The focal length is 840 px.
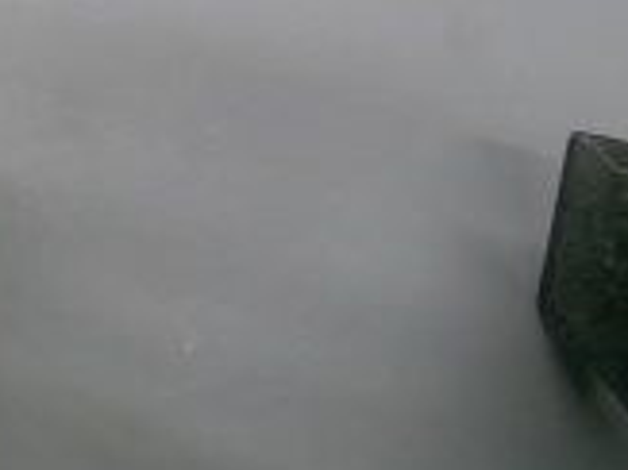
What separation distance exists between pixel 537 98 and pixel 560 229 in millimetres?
35

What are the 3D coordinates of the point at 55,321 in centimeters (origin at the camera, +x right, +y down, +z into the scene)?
(-3.1, 1.1, 9.9)

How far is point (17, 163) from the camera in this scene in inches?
4.14

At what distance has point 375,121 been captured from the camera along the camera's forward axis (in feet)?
0.383

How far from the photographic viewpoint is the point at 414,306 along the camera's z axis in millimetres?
108

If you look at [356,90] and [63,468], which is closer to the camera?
[63,468]

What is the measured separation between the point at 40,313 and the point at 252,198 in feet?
0.101

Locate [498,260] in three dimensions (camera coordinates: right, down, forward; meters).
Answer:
(0.022, 0.003, 0.112)

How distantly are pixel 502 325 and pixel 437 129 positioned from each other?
0.089 feet

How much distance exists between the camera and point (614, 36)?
0.128 metres

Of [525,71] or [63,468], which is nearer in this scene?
[63,468]

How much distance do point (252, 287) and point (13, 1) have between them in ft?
0.178

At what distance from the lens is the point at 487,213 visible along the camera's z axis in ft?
0.375

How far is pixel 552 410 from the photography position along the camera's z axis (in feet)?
0.349

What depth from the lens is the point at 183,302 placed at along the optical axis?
0.337ft

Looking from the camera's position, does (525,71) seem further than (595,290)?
Yes

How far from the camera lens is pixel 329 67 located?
4.66 inches

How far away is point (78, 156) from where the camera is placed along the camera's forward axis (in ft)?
0.351

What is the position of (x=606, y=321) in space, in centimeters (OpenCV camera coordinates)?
(2.7, 0.8, 8.8)

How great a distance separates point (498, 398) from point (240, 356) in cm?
3.0
